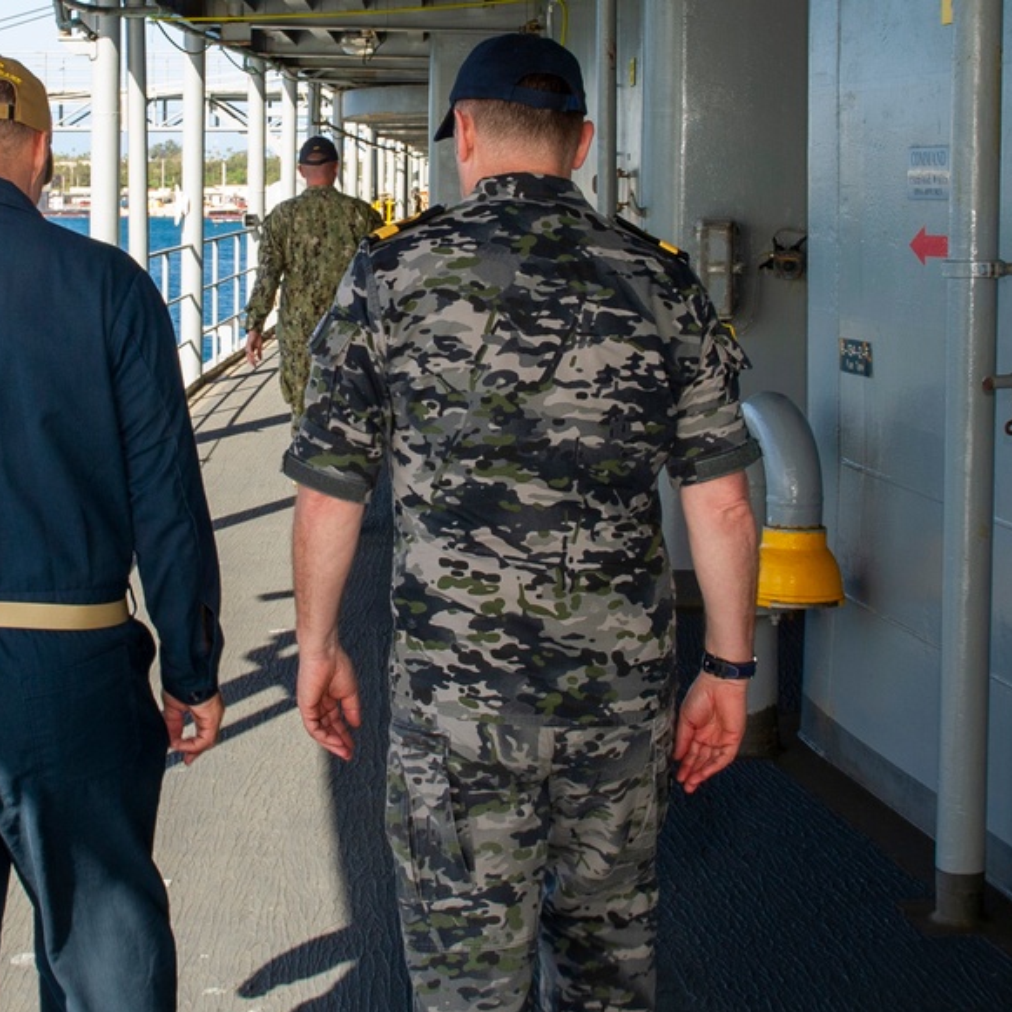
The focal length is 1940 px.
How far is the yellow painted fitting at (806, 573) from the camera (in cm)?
475.8
